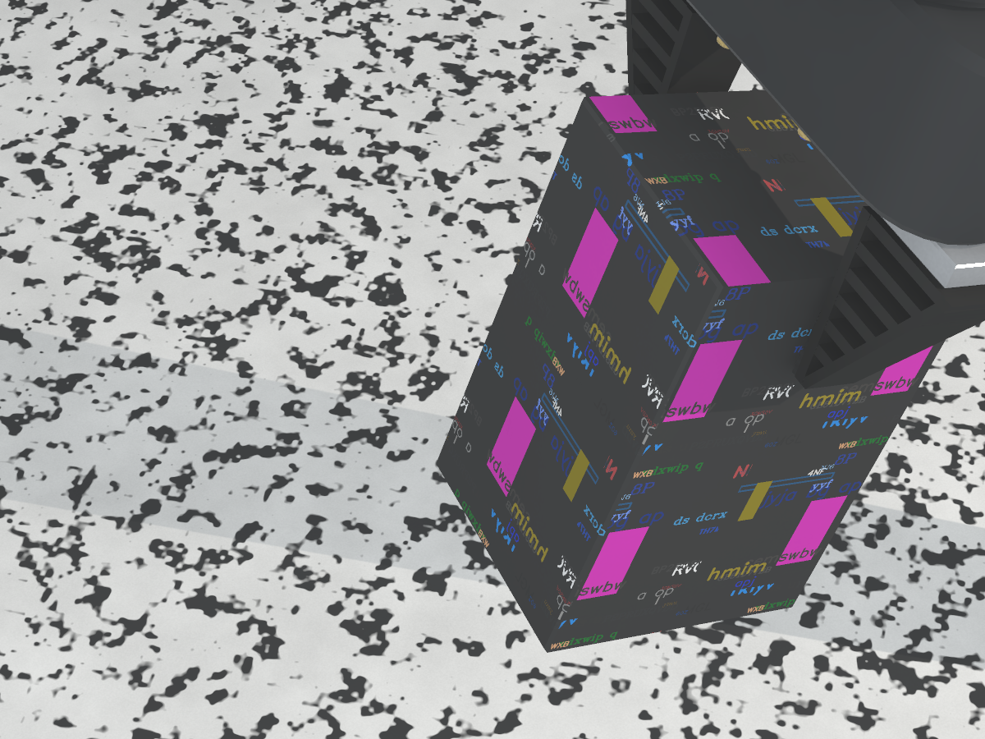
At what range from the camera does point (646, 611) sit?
556mm

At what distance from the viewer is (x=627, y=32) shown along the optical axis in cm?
54.6

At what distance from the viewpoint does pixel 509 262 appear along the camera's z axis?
110.5cm

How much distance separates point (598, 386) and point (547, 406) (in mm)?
23

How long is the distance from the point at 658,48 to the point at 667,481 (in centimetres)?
10.1

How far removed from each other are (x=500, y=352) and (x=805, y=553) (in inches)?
3.64

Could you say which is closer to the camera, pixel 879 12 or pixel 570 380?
pixel 879 12

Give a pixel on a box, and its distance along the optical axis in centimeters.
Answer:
(669, 376), 49.4 centimeters

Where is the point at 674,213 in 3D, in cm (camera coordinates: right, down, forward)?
(3.9, -3.3, 49.0)

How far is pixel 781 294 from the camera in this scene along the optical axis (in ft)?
1.598

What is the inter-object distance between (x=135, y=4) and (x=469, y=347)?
1.097ft

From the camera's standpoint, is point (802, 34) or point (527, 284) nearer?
point (802, 34)

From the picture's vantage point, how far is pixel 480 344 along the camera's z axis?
106.1 centimetres

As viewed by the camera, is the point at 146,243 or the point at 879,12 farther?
the point at 146,243

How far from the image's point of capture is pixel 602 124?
508 mm

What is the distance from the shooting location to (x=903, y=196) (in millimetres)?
456

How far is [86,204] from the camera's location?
113.3 cm

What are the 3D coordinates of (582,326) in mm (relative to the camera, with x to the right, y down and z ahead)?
(20, -10, 521)
